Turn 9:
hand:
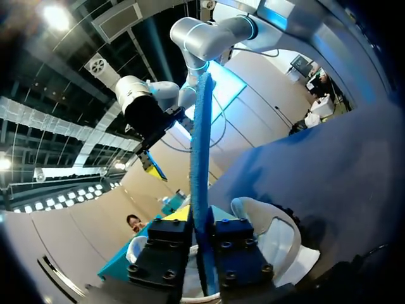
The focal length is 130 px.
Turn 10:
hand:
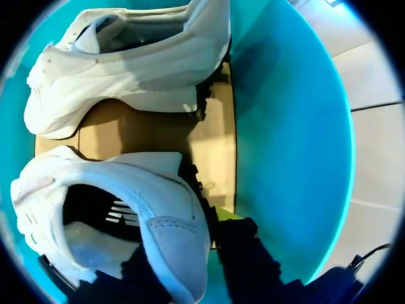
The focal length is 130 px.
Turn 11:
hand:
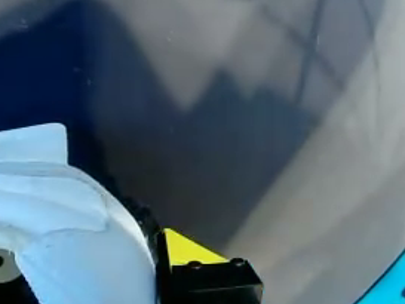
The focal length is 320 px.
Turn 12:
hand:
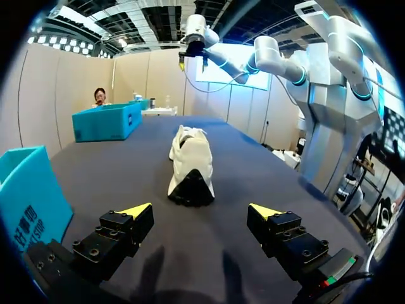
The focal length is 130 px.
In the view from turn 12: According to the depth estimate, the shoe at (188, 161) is 21cm from the camera.
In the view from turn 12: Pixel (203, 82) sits 177cm from the camera.
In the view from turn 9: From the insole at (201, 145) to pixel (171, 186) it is 235cm.
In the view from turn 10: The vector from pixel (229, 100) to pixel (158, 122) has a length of 9cm.
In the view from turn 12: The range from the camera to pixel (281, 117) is 231cm.
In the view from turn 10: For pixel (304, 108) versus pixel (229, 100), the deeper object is pixel (229, 100).
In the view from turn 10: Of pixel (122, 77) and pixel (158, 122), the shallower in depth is pixel (122, 77).
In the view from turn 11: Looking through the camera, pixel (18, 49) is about 13cm away.
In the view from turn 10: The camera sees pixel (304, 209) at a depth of 6cm.
